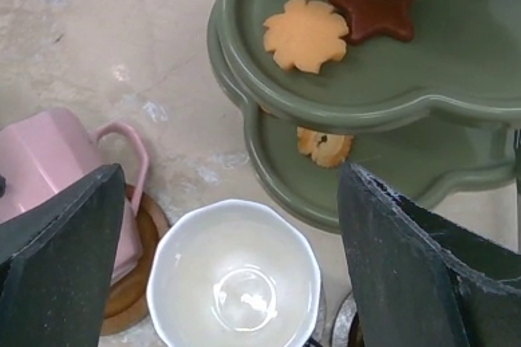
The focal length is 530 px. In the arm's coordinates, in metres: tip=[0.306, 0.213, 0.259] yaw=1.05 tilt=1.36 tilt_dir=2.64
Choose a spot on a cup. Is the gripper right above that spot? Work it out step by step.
Cup: at (236, 275)
Where the gripper would land: (262, 270)
Gap right in the picture ≈ -0.014 m
Gap up in the picture ≈ -0.002 m
Picture right, in the arm's axes = (cos(yaw), sin(yaw)) = (cos(1.05), sin(1.05)) = (0.498, 0.867)
Picture up, in the arm's axes = (-sin(yaw), cos(yaw)) = (-0.867, 0.498)
Move = gap right × picture right + gap up × picture up = -0.014 × (0.498, 0.867) + (-0.002) × (-0.867, 0.498) = (-0.005, -0.013) m
Goal = tip + move = (0.306, 0.213) + (-0.005, -0.013) = (0.301, 0.200) m
Length of the move = √((-0.005)² + (-0.013)²) = 0.014 m
Lined up (within 0.02 m)? 0.014 < 0.02, so yes
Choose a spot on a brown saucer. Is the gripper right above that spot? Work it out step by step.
Brown saucer: at (125, 311)
Where the gripper would land: (262, 270)
Gap right in the picture ≈ -0.100 m
Gap up in the picture ≈ -0.008 m
Picture right, in the arm's axes = (cos(yaw), sin(yaw)) = (cos(1.05), sin(1.05)) = (0.498, 0.867)
Picture up, in the arm's axes = (-sin(yaw), cos(yaw)) = (-0.867, 0.498)
Move = gap right × picture right + gap up × picture up = -0.100 × (0.498, 0.867) + (-0.008) × (-0.867, 0.498) = (-0.043, -0.091) m
Goal = tip + move = (0.306, 0.213) + (-0.043, -0.091) = (0.263, 0.122) m
Length of the move = √((-0.043)² + (-0.091)²) = 0.101 m
Lined up (within 0.02 m)? 0.101 ≥ 0.02, so no
